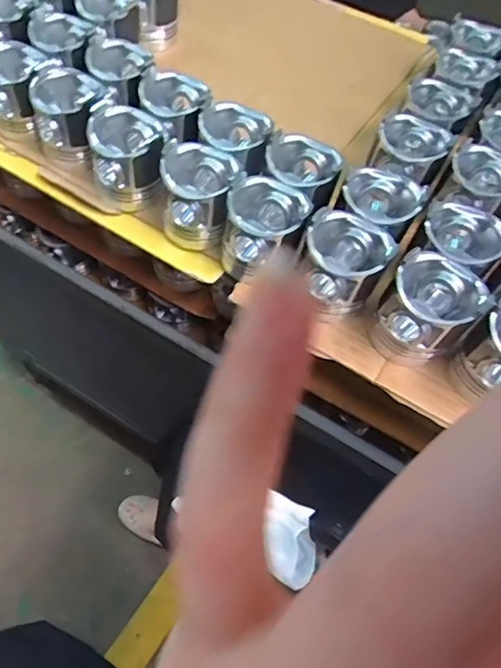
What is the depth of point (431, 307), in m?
0.441
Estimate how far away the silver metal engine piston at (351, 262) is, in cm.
49.9
